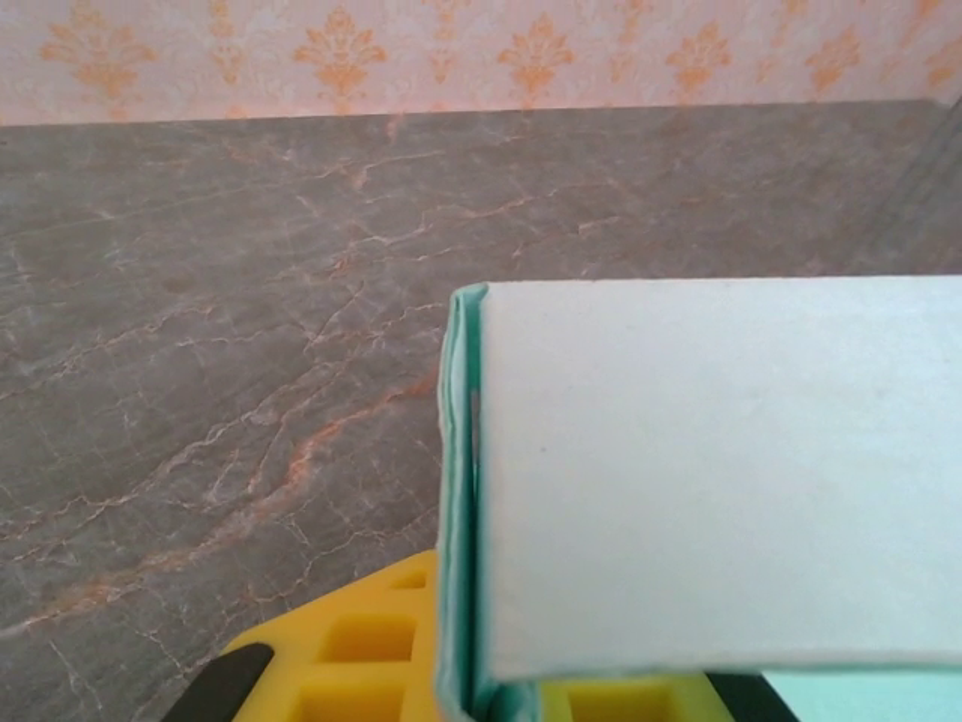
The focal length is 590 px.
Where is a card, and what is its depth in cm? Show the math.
Location: (707, 482)
Edge pixels: (696, 279), (701, 669)
Size in the image = sqrt((701 - 696)^2 + (669 - 279)^2) = 390 px
Actual size: about 3.6 cm
Depth = focal length * actual size / size in the image = 590 * 3.6 / 390 = 5.4 cm
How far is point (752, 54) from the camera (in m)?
0.488
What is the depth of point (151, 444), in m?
0.220
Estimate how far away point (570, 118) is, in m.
0.454
